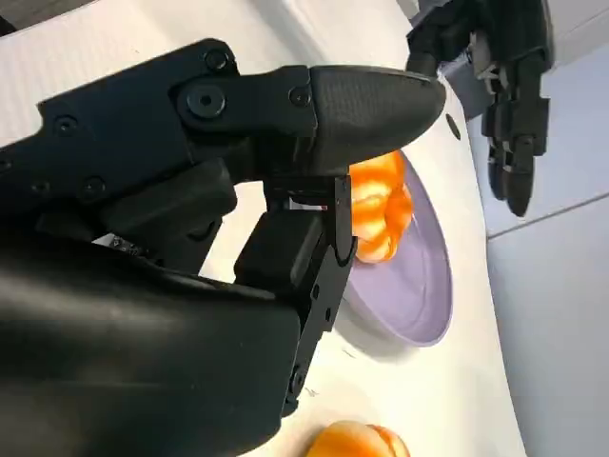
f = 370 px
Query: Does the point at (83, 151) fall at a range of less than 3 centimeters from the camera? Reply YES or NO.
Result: NO
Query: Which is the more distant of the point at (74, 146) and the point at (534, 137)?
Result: The point at (534, 137)
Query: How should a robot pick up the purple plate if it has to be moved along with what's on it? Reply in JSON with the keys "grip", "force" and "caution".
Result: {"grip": "hold it by the rim", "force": "gentle but firm", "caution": "keep it level so the item on it doesn't slide off"}
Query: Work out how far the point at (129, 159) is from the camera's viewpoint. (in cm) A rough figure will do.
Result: 6 centimeters
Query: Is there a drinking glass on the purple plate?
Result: No, there is no drinking glass to be seen on the plate.
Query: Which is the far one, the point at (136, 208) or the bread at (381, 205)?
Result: The bread at (381, 205)
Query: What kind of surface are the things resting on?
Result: A white or cream-coloured flat surface.
